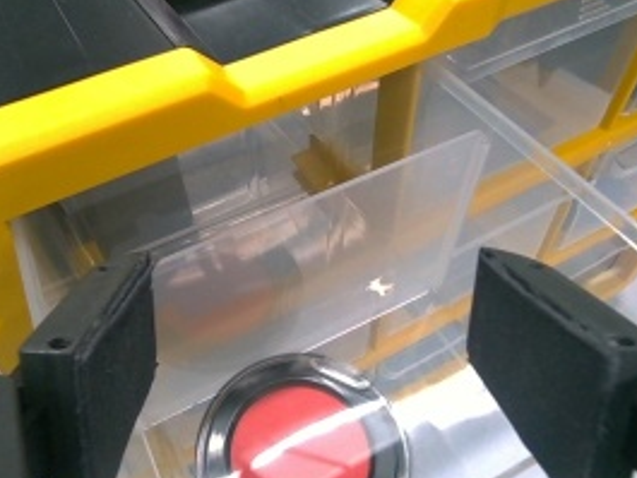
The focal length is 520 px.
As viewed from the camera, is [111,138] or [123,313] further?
[111,138]

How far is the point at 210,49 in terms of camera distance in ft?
0.453

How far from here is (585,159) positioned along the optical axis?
0.263 metres

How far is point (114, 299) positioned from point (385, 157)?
13.2 centimetres

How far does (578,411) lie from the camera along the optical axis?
0.076 meters

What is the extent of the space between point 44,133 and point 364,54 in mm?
80

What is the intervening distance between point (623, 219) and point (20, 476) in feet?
0.378

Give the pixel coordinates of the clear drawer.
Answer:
[328,246]

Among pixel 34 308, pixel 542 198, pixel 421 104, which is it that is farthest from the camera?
pixel 421 104

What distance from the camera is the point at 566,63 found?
8.26 inches

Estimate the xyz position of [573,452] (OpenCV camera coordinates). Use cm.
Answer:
(3.6, 3.0, 7.6)

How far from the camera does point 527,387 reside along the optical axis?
8.7 centimetres

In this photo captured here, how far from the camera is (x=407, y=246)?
0.162 m

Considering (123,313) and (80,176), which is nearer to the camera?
(123,313)

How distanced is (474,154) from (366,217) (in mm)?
33

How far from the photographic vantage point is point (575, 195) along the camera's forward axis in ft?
0.406

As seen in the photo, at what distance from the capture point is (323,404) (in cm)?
16.3

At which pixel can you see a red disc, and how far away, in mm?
(304, 457), 147 mm

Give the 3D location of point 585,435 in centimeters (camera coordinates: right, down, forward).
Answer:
(3.6, 2.7, 7.4)
